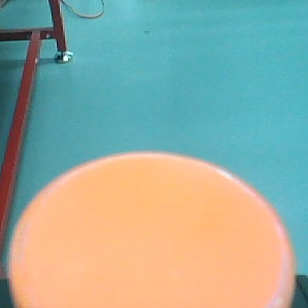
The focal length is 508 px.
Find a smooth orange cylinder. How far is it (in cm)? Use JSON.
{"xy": [152, 250], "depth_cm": 8.9}
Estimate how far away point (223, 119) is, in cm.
182.1
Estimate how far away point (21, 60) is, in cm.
216.7
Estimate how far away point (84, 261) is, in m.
0.087
